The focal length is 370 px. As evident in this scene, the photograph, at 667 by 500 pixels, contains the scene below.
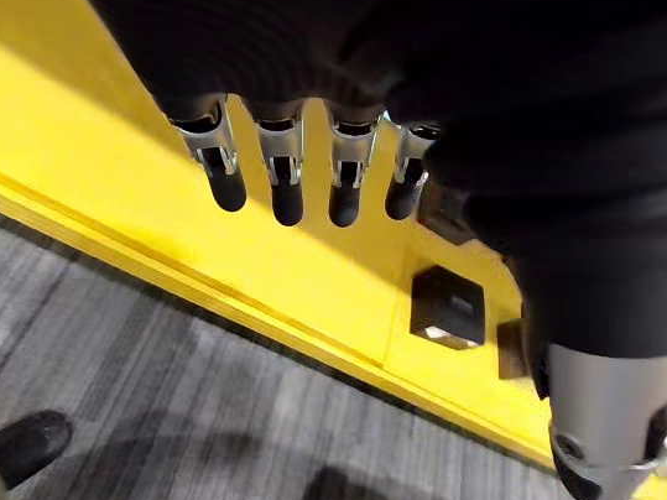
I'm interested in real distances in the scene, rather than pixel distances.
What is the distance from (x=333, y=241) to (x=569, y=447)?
1.418 feet

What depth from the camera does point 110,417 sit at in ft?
1.674

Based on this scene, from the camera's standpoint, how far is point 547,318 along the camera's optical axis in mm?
73

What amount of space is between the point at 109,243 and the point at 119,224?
0.82 inches

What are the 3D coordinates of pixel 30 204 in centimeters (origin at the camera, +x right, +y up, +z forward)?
(-27.9, 4.1, 37.1)

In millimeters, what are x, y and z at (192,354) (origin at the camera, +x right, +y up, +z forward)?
(-214, -160, 581)

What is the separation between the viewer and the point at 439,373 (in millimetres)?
530

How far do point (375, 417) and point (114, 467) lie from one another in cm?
41.4

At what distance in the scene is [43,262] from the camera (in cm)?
54.2

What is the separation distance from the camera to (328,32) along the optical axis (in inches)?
2.50

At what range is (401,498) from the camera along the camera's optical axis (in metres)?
0.655

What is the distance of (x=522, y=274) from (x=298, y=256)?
42.0 centimetres

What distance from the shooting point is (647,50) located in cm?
4.2

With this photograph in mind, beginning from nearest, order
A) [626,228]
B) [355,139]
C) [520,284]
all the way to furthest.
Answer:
[626,228]
[520,284]
[355,139]

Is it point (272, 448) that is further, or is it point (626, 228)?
point (272, 448)

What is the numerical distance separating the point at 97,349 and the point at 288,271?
29.4 centimetres

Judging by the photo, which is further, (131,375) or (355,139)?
(131,375)

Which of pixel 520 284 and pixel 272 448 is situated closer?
pixel 520 284

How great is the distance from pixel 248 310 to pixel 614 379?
399mm

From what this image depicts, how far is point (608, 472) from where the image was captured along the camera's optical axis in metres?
0.089

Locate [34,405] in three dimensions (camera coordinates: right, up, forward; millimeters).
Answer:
(-368, -192, 481)

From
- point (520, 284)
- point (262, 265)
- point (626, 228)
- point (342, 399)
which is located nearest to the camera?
point (626, 228)

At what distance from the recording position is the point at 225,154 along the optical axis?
0.148 metres
